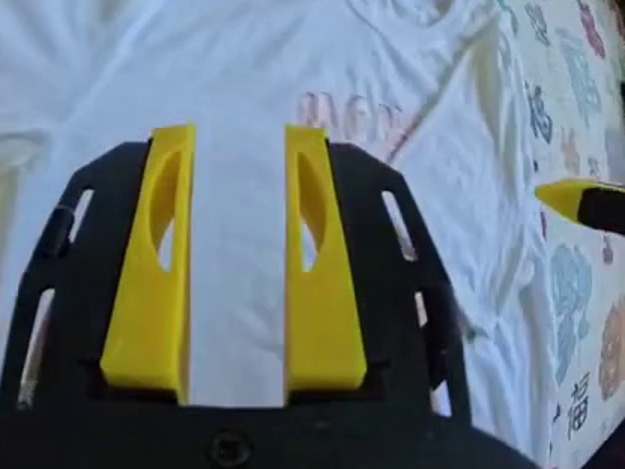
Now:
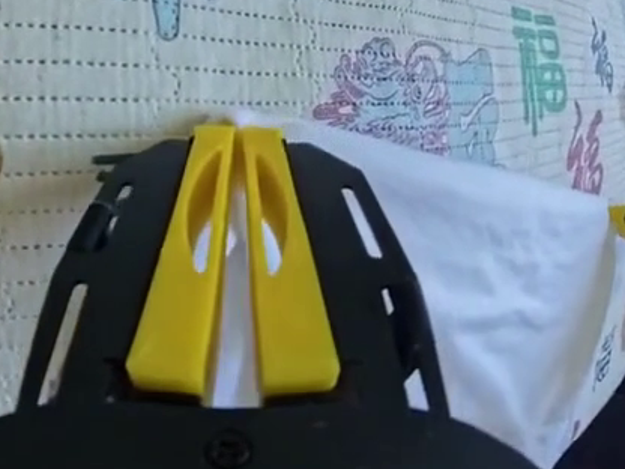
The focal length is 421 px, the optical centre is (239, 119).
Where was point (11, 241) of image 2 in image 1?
out of view
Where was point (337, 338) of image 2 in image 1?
on the gripper
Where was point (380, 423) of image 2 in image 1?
on the gripper
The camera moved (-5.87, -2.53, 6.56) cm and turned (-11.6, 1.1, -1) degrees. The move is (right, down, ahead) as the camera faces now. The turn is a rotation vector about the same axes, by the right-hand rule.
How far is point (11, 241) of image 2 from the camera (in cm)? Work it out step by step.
Same point in image 1: out of view, so can't triangulate
Depth by eye ≈ 13.3 cm
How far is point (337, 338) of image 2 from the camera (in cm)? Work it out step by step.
Same point in image 1: it moves with the camera, so can't triangulate
Depth by eye ≈ 6.5 cm
